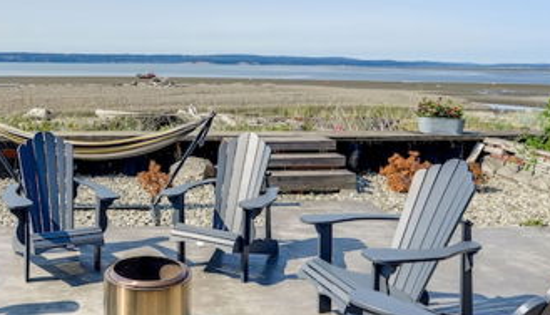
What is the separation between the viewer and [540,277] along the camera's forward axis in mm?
4155

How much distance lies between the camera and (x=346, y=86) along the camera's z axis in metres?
31.5

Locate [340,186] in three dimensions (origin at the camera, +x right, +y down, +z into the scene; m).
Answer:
(0.66, 0.30, 6.67)

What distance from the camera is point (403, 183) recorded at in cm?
671

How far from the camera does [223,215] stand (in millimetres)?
3941

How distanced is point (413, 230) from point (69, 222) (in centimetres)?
212

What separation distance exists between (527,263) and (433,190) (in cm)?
165

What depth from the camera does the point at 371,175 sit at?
25.2ft

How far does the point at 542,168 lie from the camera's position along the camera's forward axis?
7.10 metres

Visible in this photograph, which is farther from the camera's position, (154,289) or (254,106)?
(254,106)

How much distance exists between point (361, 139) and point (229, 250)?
4.48 metres

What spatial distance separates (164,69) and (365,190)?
56.0m

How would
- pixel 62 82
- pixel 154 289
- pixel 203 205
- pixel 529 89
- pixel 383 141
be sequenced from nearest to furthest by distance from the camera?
pixel 154 289
pixel 203 205
pixel 383 141
pixel 62 82
pixel 529 89

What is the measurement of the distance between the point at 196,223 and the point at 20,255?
198 centimetres

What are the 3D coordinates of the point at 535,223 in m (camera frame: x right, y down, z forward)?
(2.16, 0.53, 5.62)

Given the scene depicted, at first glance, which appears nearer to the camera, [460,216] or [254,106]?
[460,216]

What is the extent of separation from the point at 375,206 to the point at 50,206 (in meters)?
3.33

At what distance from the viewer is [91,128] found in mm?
9208

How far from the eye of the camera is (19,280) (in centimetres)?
335

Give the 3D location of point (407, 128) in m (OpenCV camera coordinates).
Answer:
(1.89, -0.48, 9.22)

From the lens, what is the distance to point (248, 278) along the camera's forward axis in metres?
3.66

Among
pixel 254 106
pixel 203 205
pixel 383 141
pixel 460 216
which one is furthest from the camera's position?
pixel 254 106
